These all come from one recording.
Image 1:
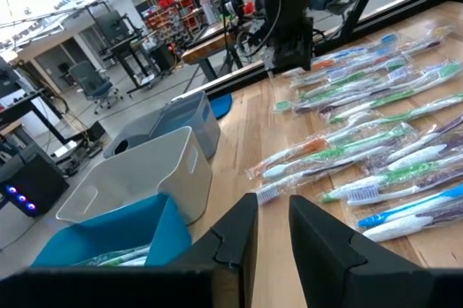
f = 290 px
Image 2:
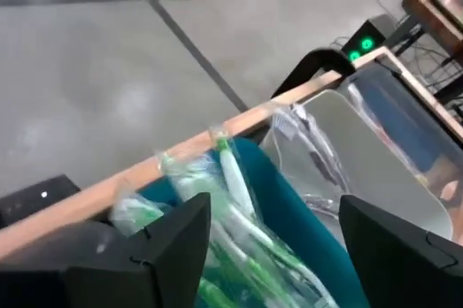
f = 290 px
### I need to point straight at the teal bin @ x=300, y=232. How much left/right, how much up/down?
Right: 3.1 cm / down: 8.0 cm

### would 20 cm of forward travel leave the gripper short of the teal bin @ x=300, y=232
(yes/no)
No

